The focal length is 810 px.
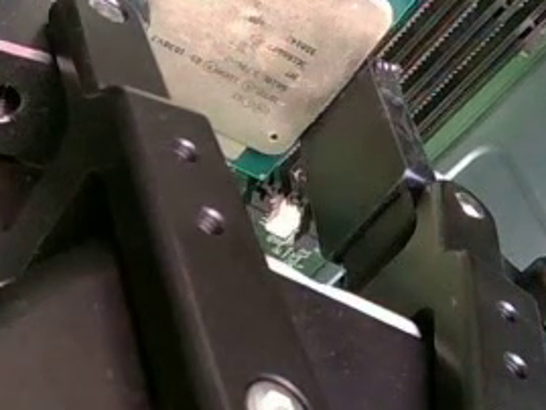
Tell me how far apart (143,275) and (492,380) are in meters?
0.040

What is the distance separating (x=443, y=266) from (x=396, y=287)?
0.010m

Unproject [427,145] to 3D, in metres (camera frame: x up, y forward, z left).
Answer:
(0.017, 0.236, -0.044)

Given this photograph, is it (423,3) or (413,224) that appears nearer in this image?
(413,224)

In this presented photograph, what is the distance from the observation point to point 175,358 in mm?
69

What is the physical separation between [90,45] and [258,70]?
0.175 ft

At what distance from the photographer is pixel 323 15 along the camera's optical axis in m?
0.145

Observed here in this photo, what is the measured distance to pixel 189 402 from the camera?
0.217 feet

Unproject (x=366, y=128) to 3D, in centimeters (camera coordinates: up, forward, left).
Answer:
(1.4, 14.8, -1.7)

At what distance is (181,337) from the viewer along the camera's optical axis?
6.9 cm

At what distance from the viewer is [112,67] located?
0.102 metres

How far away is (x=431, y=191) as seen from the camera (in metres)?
0.132

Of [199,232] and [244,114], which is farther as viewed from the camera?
[244,114]

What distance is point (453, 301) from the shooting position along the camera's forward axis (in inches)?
4.11

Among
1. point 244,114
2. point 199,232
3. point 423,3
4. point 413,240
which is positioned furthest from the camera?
point 423,3

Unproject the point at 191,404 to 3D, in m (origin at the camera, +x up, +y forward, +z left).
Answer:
(-0.016, 0.066, 0.007)

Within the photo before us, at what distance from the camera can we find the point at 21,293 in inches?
2.83

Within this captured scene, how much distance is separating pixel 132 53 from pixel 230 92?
0.159ft

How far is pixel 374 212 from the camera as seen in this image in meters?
0.138

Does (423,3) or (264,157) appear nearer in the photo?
(264,157)

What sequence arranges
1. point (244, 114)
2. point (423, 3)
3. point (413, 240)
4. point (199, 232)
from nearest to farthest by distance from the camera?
point (199, 232), point (413, 240), point (244, 114), point (423, 3)

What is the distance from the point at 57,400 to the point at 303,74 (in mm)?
100
